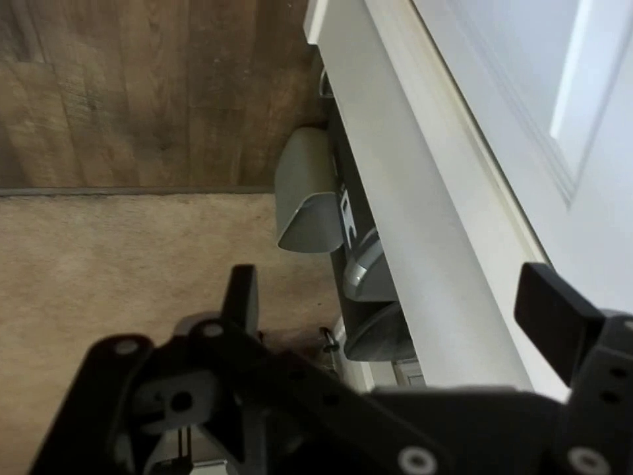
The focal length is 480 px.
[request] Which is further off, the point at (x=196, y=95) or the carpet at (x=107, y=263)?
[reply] The carpet at (x=107, y=263).
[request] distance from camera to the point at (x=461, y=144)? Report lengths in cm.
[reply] About 56 cm.
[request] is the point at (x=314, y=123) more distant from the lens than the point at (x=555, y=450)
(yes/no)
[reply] Yes.
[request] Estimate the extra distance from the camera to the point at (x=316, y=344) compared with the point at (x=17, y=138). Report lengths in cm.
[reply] About 158 cm.
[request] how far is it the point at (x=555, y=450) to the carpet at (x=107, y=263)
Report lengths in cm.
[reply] About 189 cm.
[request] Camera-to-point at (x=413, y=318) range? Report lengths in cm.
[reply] About 71 cm.
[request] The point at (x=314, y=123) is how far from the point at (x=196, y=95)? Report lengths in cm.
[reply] About 34 cm.
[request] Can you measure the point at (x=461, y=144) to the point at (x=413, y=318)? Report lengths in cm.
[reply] About 27 cm.
